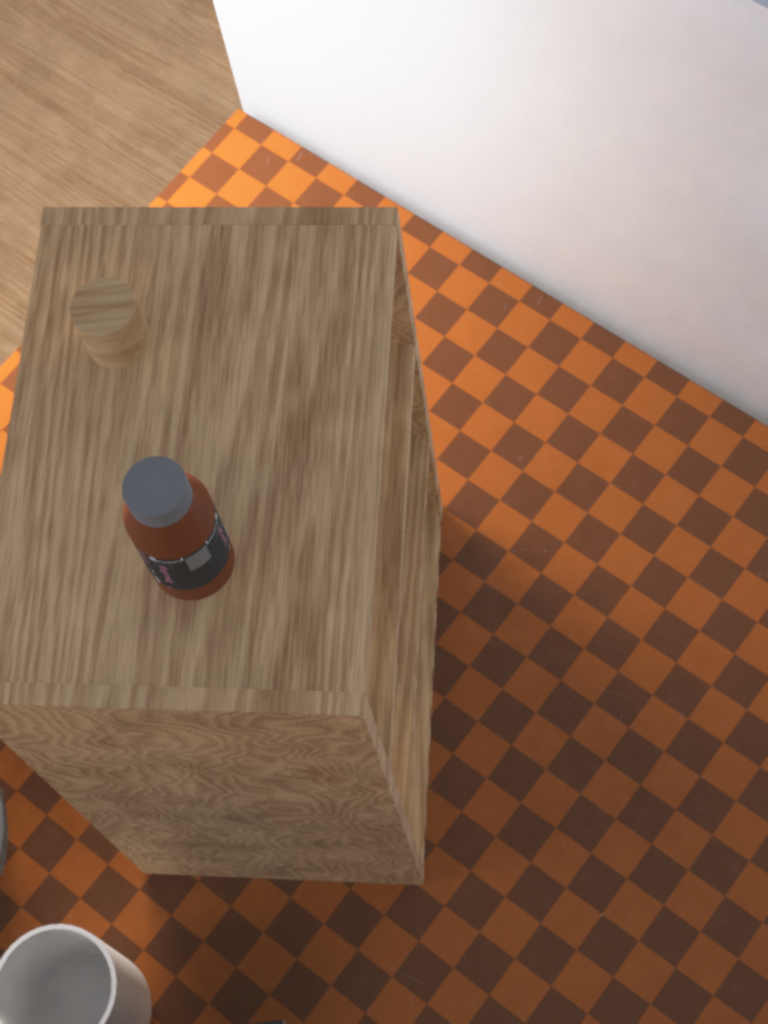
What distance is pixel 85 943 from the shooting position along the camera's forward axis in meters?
1.15

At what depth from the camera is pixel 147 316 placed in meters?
0.92

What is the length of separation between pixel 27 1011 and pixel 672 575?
0.55 m

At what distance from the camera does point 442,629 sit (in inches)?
49.74

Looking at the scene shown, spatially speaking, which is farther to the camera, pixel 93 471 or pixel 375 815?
pixel 375 815

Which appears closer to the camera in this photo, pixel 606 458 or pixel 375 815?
pixel 375 815

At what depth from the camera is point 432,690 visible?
1245 millimetres

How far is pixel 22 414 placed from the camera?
2.958ft

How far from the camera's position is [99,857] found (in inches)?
47.97

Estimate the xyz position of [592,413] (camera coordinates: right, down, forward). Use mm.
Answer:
(161, -76, 1323)

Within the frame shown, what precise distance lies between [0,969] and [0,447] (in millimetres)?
440

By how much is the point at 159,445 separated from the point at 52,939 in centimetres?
40.7

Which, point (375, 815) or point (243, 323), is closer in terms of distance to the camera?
point (243, 323)

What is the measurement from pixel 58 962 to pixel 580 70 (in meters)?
0.69

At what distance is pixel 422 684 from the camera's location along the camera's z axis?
1236mm

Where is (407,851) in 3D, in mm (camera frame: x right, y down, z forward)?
(15, 217, 1092)

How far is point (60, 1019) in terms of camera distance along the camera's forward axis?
1172mm
